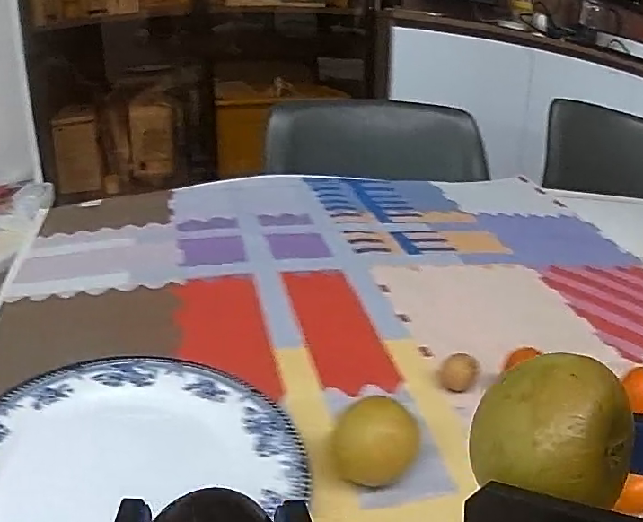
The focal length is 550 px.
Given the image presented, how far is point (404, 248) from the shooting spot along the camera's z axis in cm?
58.4

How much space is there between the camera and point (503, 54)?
1261mm

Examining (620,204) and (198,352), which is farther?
(620,204)

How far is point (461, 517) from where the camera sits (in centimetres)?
27.4

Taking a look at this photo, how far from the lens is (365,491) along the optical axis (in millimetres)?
286

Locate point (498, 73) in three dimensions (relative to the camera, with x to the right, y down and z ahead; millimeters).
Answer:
(451, -477, 1281)

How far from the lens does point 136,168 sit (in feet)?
4.503

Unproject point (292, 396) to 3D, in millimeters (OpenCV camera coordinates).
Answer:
(-18, 89, 354)

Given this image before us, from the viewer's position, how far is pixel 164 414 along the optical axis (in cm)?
32.2

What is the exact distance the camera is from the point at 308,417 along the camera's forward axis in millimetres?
337

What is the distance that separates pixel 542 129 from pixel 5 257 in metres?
1.349

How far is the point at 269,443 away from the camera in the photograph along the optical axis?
299 millimetres

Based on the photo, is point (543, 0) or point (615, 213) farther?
point (543, 0)

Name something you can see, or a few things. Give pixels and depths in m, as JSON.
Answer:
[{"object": "blue-and-white plate", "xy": [75, 467], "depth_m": 0.275}]

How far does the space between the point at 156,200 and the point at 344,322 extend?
0.355 meters

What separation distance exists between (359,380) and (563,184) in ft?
2.734

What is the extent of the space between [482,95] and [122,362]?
1189 mm

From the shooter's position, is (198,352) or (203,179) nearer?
(198,352)
